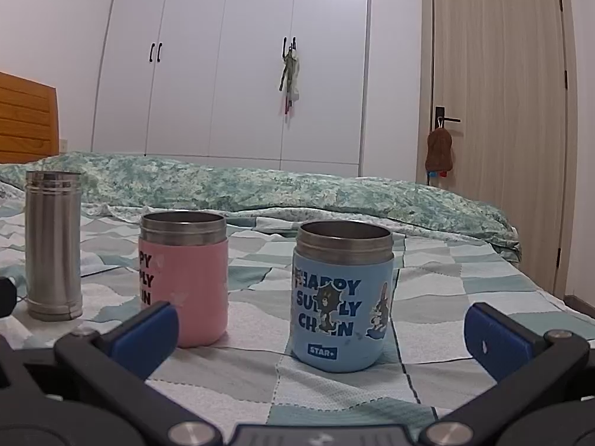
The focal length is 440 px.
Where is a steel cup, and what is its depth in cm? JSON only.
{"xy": [54, 245], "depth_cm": 36.4}
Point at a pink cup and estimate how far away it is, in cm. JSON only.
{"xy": [183, 278], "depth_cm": 33.9}
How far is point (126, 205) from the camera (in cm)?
121.2
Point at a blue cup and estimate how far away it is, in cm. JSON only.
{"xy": [343, 295], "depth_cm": 31.3}
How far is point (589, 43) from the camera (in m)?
2.013
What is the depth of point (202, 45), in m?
2.428
